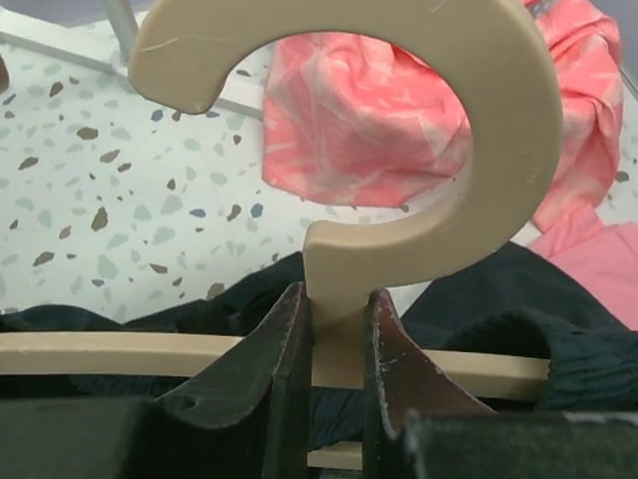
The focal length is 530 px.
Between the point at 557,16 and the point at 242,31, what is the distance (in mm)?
528

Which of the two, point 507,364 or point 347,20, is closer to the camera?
point 347,20

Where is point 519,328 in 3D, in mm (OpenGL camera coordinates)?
(63, -28, -161)

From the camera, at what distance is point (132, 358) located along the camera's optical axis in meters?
0.143

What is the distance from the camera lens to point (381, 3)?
0.258 ft

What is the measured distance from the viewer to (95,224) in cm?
52.5

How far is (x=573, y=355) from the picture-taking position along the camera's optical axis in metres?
0.145

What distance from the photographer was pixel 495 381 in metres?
0.146

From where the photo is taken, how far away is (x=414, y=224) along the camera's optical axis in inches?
4.43

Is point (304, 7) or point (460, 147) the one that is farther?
point (460, 147)

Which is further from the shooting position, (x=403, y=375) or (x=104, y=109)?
(x=104, y=109)

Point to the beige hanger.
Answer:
(468,58)

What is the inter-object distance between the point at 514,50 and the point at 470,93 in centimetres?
1.0

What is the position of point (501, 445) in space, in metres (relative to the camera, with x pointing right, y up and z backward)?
(0.011, -0.013, -0.032)

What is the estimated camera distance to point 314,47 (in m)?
0.493

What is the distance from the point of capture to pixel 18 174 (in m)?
0.544

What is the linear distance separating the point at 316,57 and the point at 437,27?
0.424 meters

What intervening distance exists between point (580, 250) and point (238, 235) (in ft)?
1.118
